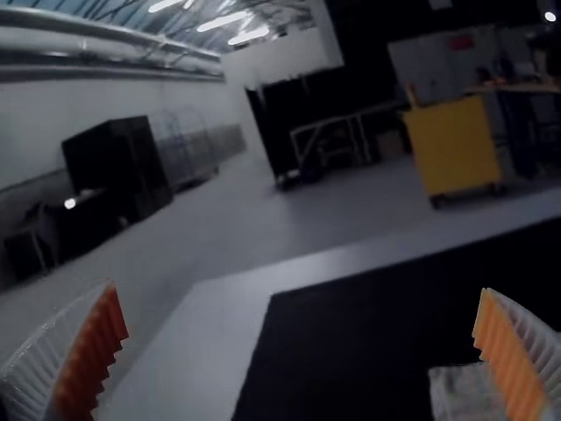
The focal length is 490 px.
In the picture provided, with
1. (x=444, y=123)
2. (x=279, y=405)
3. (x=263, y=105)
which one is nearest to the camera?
(x=279, y=405)

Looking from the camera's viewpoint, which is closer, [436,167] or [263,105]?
[436,167]

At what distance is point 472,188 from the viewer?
4.074 meters

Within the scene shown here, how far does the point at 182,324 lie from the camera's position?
0.927m

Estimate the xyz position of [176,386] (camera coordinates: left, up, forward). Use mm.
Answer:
(190, -253, 672)

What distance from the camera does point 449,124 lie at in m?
3.673

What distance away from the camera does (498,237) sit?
2.863 ft

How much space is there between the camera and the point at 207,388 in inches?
25.32

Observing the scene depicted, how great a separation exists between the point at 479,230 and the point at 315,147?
18.847ft

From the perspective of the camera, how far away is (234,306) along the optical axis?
95.2 cm

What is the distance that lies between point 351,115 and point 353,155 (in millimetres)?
553

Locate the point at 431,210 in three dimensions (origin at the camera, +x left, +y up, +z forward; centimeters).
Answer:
(-104.8, 7.5, 381.3)

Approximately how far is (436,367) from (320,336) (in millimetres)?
223

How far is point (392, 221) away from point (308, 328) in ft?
10.255

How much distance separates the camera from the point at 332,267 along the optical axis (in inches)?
40.18

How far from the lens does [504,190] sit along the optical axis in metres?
3.835

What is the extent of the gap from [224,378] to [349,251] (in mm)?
502

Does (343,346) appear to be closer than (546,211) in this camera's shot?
Yes

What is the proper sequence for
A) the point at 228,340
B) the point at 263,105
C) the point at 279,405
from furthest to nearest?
the point at 263,105 → the point at 228,340 → the point at 279,405

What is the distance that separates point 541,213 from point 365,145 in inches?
220.21

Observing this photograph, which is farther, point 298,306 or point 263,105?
point 263,105

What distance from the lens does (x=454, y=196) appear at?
406.2 cm

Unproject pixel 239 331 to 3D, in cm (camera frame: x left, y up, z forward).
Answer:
(10.9, -19.4, 81.9)
